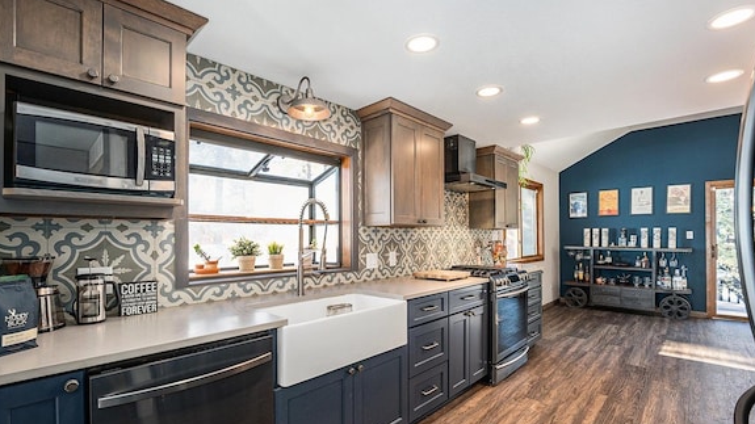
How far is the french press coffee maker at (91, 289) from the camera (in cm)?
164.9
